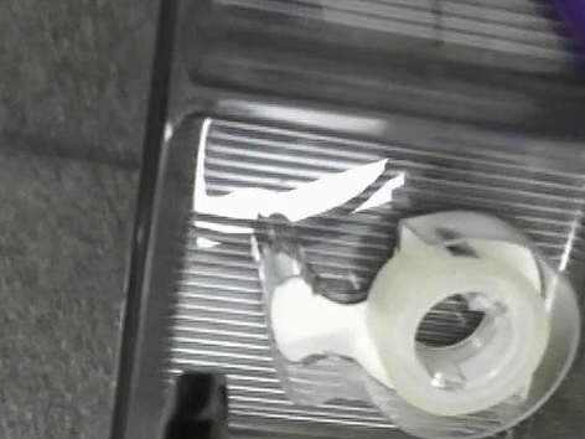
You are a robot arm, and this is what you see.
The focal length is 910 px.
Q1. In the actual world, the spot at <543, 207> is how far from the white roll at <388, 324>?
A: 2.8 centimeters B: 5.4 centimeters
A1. B: 5.4 centimeters

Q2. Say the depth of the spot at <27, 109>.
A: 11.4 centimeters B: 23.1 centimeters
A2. B: 23.1 centimeters

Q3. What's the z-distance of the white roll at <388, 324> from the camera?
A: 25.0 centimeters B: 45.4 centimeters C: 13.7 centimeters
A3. A: 25.0 centimeters

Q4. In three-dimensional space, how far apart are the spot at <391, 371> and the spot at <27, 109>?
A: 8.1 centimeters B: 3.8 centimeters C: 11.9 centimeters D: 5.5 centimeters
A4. C: 11.9 centimeters

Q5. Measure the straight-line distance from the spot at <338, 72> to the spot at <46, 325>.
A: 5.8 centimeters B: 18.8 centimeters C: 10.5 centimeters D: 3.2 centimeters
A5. C: 10.5 centimeters

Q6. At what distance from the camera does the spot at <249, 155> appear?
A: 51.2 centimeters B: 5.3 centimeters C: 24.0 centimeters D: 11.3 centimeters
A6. C: 24.0 centimeters

